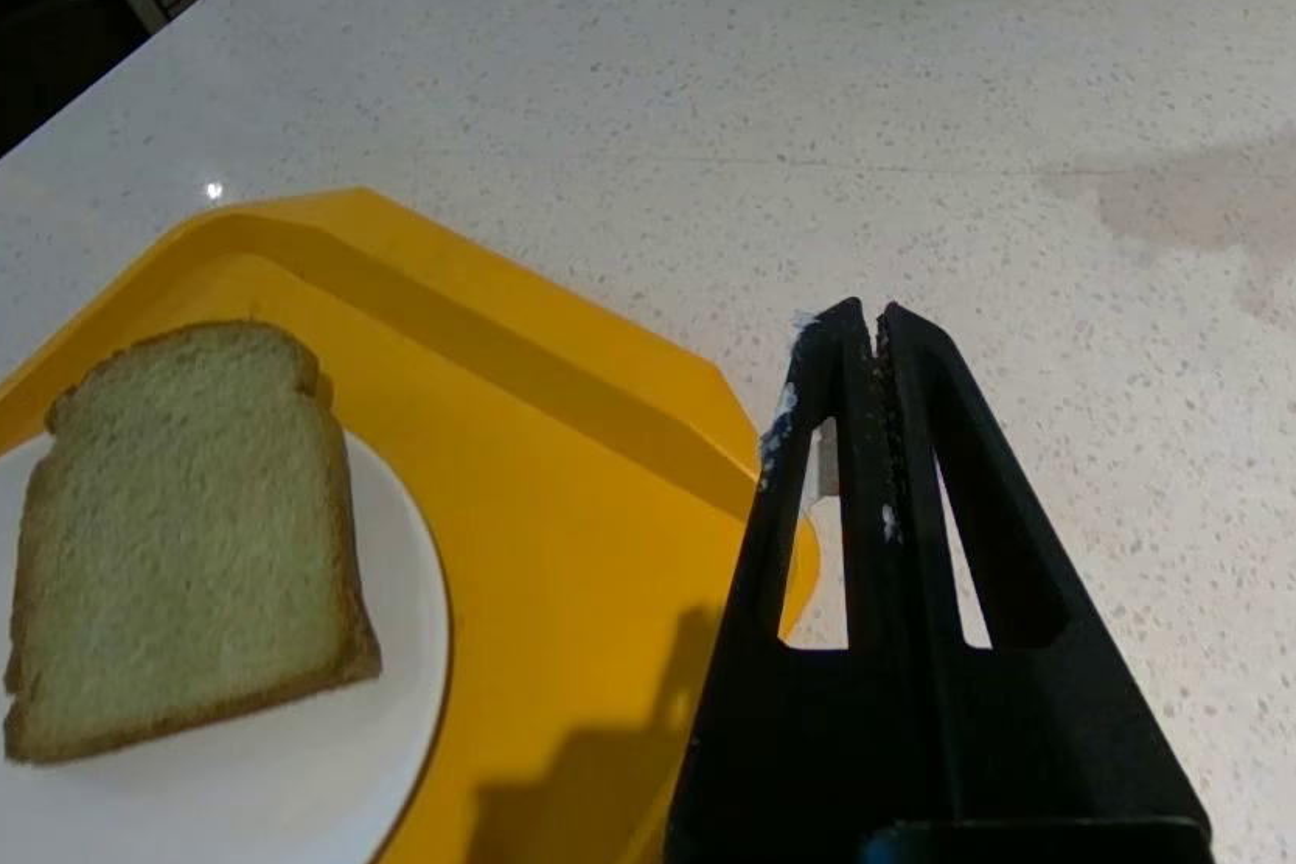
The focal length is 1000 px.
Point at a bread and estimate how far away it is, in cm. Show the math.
Position in the image: (177, 533)
Edge pixels: (15, 561), (351, 507)
Apparent size = √((351 - 15)² + (561 - 507)²) = 340 px
Actual size ≈ 11.0 cm
Depth = focal length × actual size / apparent size = 1000 × 11.0 / 340 = 32.4 cm
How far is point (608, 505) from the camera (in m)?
0.364
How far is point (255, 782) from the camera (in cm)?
31.1
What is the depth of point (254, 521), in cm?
33.0
